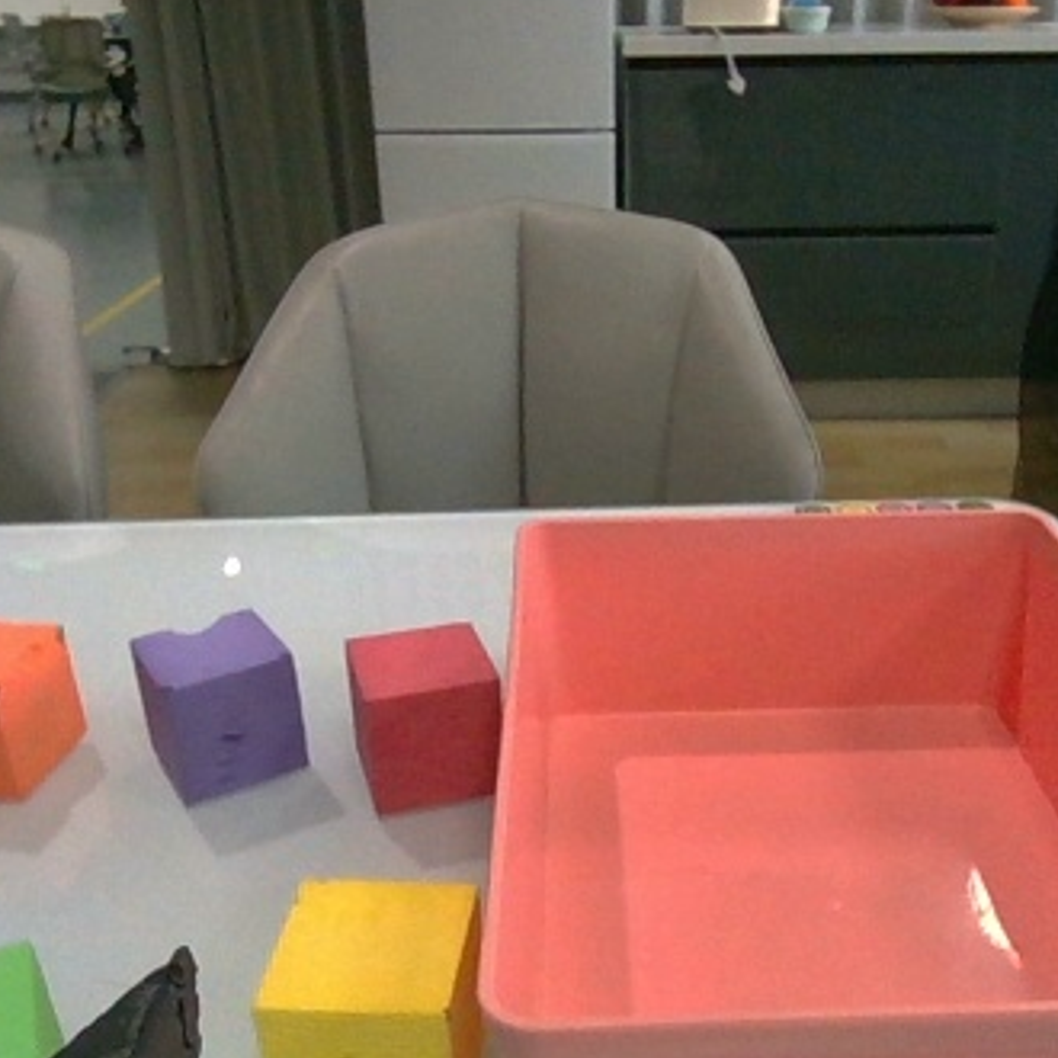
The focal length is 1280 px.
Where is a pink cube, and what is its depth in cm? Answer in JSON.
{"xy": [424, 687], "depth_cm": 54.8}
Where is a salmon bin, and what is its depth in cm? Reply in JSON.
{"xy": [902, 880], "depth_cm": 52.3}
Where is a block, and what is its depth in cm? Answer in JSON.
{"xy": [367, 998], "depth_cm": 37.9}
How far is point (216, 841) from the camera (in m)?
0.561
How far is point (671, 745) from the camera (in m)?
0.613
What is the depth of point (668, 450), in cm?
103.4
